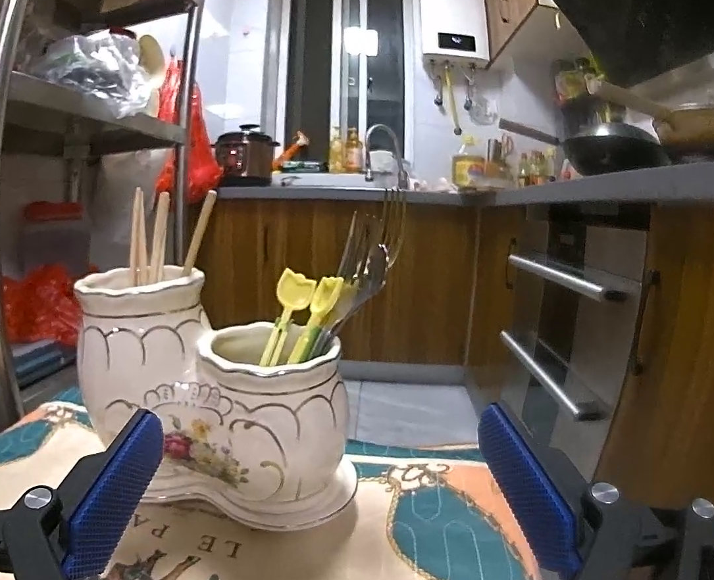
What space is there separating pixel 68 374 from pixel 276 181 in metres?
1.587

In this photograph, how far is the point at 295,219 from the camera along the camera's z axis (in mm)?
1572

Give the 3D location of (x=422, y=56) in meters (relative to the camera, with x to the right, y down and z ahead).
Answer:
(0.360, -1.213, 1.842)

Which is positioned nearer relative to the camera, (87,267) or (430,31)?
(87,267)

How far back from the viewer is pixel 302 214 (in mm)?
1567

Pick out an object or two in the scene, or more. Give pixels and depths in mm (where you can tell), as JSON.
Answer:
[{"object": "glass door", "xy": [355, 62]}, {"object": "ceramic holder", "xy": [218, 391], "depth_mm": 197}]

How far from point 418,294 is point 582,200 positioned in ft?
3.226

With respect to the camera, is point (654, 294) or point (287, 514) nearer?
point (287, 514)

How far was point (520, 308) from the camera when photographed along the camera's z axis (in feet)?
3.438

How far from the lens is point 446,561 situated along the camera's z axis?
7.73 inches

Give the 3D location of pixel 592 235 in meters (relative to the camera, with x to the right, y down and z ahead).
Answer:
(0.439, -0.103, 0.657)

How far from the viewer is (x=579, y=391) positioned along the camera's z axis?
669 mm

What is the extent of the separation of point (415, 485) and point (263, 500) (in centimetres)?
12.0

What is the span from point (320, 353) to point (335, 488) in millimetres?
87

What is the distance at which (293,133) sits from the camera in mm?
2181

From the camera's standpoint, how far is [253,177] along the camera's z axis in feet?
5.534

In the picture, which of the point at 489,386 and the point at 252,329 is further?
the point at 489,386

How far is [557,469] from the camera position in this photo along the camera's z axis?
0.244 ft
